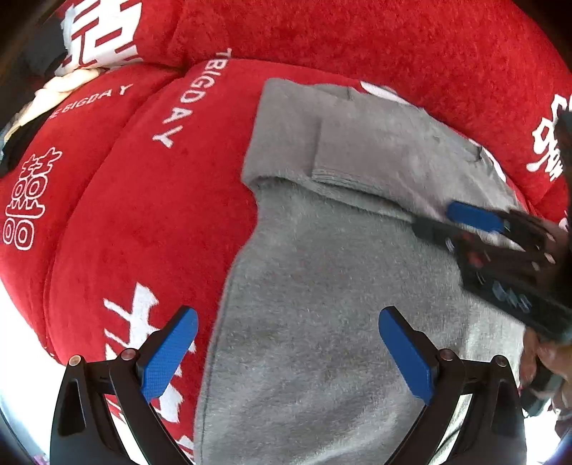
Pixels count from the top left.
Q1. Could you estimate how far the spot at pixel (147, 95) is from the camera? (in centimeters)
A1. 24.2 cm

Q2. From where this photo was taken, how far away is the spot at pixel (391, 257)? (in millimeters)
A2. 157 mm

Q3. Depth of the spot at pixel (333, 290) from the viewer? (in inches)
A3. 5.7 in

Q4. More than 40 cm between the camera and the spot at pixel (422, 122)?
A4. no

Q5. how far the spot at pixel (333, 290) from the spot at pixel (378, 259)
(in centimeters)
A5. 4.3 cm

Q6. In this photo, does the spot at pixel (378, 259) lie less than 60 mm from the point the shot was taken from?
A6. no

